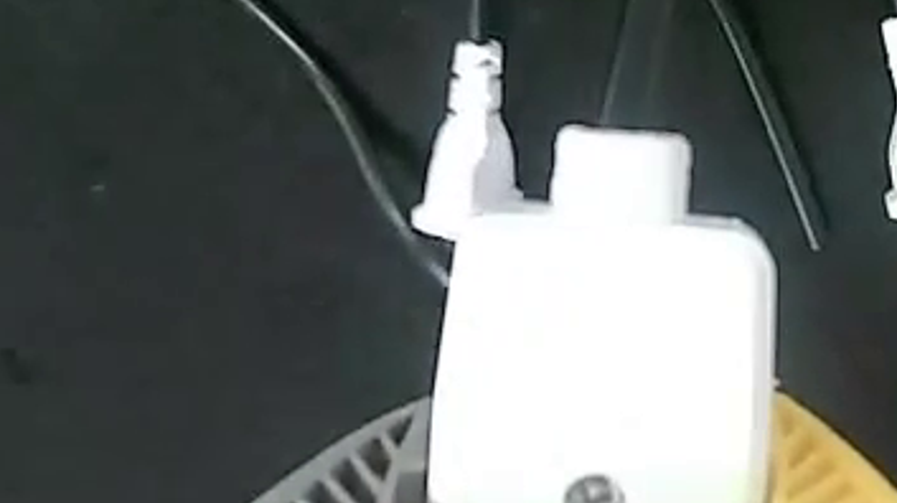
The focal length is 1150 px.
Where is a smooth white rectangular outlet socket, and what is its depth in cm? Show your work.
Location: (600, 425)
Endpoints: (430, 434), (767, 459)
Size in the image = sqrt((767 - 430)^2 + (459 - 434)^2) = 338 px
Actual size: about 3.4 cm
Distance = focal length * actual size / size in the image = 1150 * 3.4 / 338 = 11.6 cm
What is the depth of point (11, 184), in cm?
26.4
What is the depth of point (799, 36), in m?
0.228
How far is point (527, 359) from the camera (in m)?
0.116
